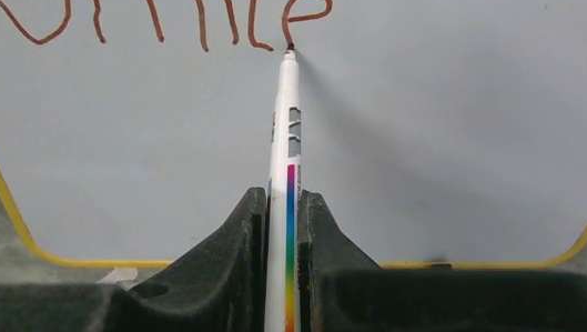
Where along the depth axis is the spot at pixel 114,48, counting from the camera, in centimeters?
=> It's 20.4 centimeters away.
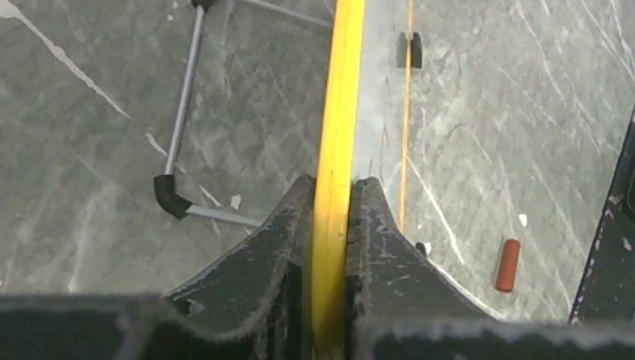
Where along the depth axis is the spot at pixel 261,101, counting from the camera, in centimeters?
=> It's 40.8 centimeters away.
